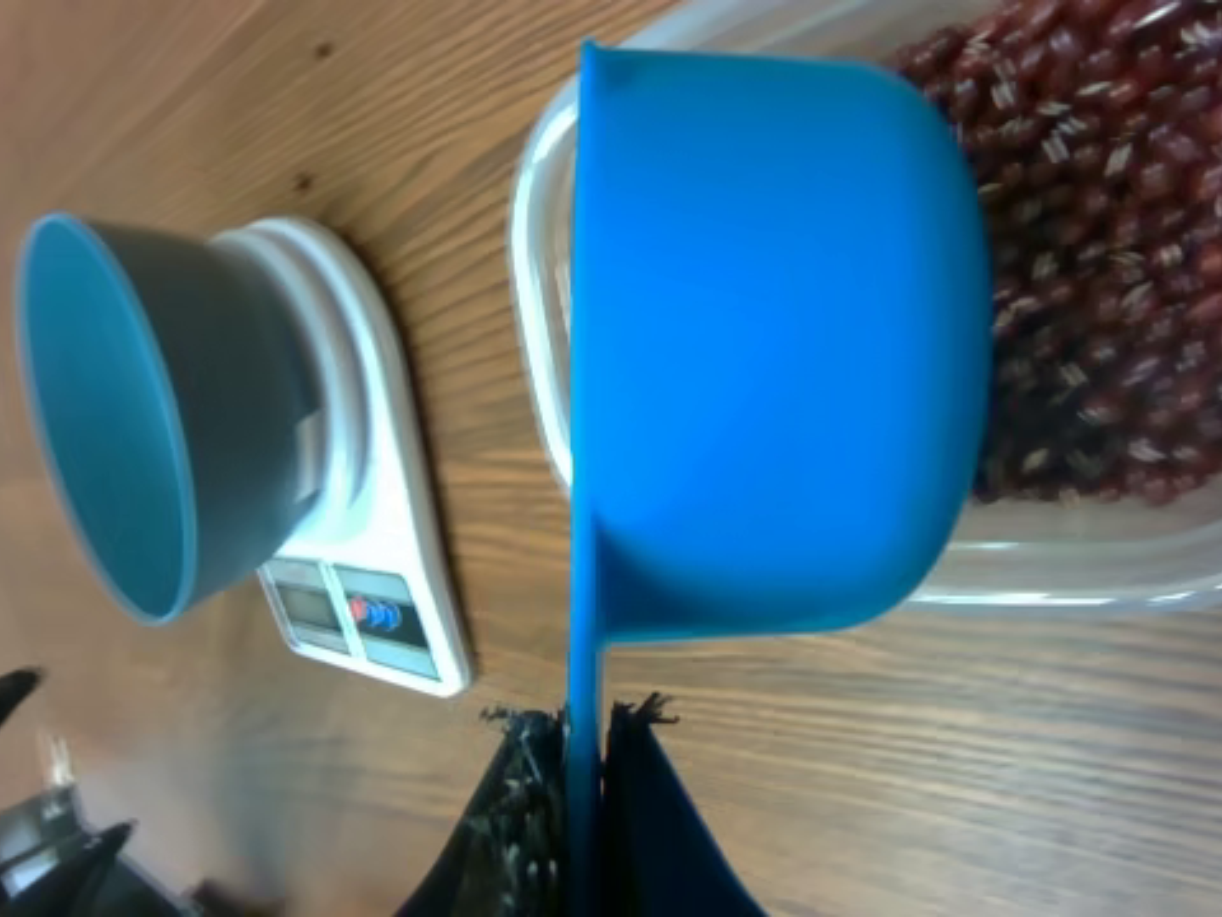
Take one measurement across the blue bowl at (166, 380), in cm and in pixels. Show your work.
Real size ≈ 13.7 cm
Opposite edges: (107, 224), (236, 578)
Size in the image = √((236 − 107)² + (578 − 224)²) = 377 px
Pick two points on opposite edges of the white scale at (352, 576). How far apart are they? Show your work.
Real size ≈ 21.8 cm
Opposite edges: (280, 216), (376, 675)
Size in the image = √((376 − 280)² + (675 − 216)²) = 469 px
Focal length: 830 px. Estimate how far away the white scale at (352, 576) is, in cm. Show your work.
Distance = focal length × real size / size in the image = 830 × 21.8 / 469 = 38.6 cm
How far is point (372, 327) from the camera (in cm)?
33.6
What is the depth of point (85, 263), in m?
0.351
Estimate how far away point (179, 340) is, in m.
0.279
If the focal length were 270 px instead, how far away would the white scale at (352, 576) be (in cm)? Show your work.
Distance = focal length × real size / size in the image = 270 × 21.8 / 469 = 12.6 cm
